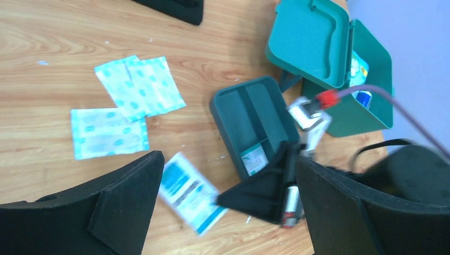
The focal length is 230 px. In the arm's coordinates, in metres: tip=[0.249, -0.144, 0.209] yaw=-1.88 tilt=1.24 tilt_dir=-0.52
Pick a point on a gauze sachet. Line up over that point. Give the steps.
Gauze sachet: at (108, 135)
Going straight down, the gripper lands at: (153, 180)
Gap right in the picture ≈ -0.064 m
Gap up in the picture ≈ 0.053 m
Picture right, in the arm's axes = (cos(yaw), sin(yaw)) = (cos(-1.88), sin(-1.88)) = (-0.304, -0.953)
Picture up, in the arm's axes = (-sin(yaw), cos(yaw)) = (0.953, -0.304)
Move = gap right × picture right + gap up × picture up = -0.064 × (-0.304, -0.953) + 0.053 × (0.953, -0.304) = (0.070, 0.045) m
New position = tip + move = (0.249, -0.144) + (0.070, 0.045) = (0.319, -0.099) m
Distance to move = √(0.070² + 0.045²) = 0.083 m
Lined up already (within 0.02 m)? 0.083 ≥ 0.02, so no
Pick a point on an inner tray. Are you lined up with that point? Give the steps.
Inner tray: at (253, 119)
Going straight down, the gripper lands at: (153, 180)
Gap right in the picture ≈ 0.165 m
Gap up in the picture ≈ 0.120 m
Picture right, in the arm's axes = (cos(yaw), sin(yaw)) = (cos(-1.88), sin(-1.88)) = (-0.304, -0.953)
Picture up, in the arm's axes = (-sin(yaw), cos(yaw)) = (0.953, -0.304)
Move = gap right × picture right + gap up × picture up = 0.165 × (-0.304, -0.953) + 0.120 × (0.953, -0.304) = (0.064, -0.194) m
New position = tip + move = (0.249, -0.144) + (0.064, -0.194) = (0.313, -0.338) m
Distance to move = √(0.064² + (-0.194)²) = 0.204 m
Lined up (within 0.02 m)? 0.204 ≥ 0.02, so no
